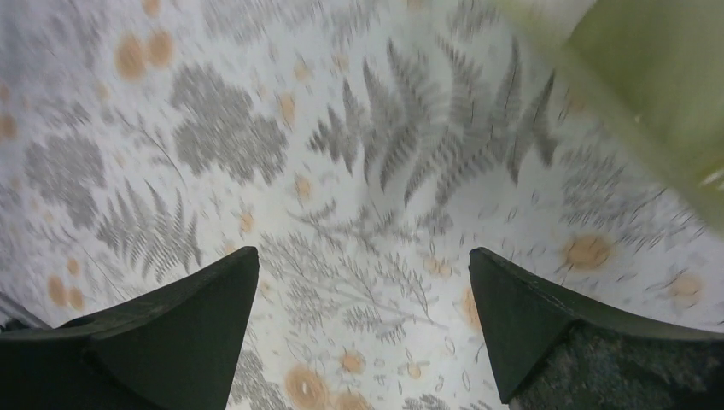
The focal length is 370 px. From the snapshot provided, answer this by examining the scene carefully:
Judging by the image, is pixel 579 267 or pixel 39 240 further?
pixel 39 240

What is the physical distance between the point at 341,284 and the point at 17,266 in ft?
1.58

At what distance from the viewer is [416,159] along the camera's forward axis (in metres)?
0.23

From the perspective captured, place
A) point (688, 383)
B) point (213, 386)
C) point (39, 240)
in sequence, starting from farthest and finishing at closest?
point (39, 240)
point (213, 386)
point (688, 383)

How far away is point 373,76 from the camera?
234 mm

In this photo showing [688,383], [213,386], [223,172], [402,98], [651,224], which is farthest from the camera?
[223,172]

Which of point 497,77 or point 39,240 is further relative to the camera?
point 39,240

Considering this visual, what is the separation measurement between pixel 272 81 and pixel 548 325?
24.3 centimetres

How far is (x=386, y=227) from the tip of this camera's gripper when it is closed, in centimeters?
9.7

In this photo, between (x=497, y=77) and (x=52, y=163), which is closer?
(x=497, y=77)

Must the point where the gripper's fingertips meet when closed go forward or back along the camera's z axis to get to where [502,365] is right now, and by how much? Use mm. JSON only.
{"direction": "back", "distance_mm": 34}

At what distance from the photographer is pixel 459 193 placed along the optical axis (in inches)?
8.71

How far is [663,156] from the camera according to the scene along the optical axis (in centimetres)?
17.7

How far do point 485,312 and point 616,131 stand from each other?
124 millimetres

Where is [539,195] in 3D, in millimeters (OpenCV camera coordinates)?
(96, -8, 203)

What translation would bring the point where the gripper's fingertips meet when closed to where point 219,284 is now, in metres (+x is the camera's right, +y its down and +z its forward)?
(-0.042, 0.005, -0.040)

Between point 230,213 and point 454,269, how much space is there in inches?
7.26

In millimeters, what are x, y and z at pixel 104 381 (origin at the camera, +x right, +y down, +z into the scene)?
(-45, 29, 63)

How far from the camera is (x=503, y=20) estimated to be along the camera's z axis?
0.20 metres

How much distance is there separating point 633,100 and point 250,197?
0.25 meters

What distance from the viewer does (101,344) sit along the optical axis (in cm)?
6.2

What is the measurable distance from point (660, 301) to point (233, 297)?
0.20 m

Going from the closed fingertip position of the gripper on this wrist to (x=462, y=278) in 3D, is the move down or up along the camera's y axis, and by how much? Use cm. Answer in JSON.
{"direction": "down", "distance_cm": 2.5}

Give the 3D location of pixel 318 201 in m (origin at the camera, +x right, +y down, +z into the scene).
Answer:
(-0.033, -0.006, 0.264)

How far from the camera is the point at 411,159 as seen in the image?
23.1 cm

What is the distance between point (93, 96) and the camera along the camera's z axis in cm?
35.9

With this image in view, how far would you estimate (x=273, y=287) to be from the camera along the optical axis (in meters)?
0.29
